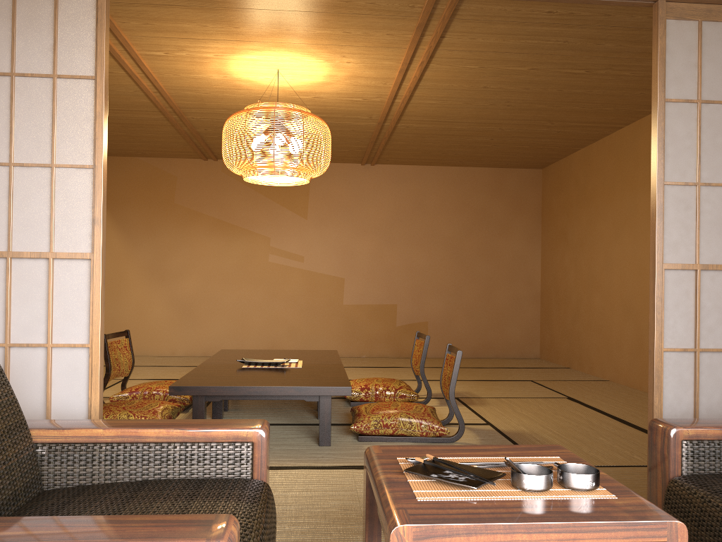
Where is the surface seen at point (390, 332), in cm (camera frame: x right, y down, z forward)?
(39, 64, 810)

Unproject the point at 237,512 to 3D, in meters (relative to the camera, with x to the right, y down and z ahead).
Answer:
(-0.27, 0.50, 1.37)

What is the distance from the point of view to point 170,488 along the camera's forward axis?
154cm

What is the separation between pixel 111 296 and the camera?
7.83 m

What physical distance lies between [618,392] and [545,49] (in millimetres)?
3091

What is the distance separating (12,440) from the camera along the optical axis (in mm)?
1502

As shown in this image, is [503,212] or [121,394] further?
[503,212]

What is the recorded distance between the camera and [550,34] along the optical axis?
389 centimetres

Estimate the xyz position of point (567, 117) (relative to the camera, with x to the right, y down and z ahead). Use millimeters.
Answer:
(1904, -1531, 5770)

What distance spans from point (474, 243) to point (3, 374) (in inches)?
278

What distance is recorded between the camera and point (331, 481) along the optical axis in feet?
9.57

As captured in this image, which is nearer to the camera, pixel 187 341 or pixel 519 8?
pixel 519 8

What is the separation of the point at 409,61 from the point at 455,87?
758mm

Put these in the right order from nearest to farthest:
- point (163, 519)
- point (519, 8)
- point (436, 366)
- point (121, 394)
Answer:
point (163, 519), point (519, 8), point (121, 394), point (436, 366)

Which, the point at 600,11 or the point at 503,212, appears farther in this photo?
the point at 503,212

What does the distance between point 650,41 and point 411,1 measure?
5.42 ft

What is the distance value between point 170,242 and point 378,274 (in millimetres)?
2667

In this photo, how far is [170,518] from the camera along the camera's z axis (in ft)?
3.35

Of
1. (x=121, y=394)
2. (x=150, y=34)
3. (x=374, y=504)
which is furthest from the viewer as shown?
(x=121, y=394)

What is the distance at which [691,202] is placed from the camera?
3.06 m

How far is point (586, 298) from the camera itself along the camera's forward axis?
686 cm

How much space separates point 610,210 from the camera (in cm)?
635

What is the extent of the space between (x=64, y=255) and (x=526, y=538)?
167 centimetres
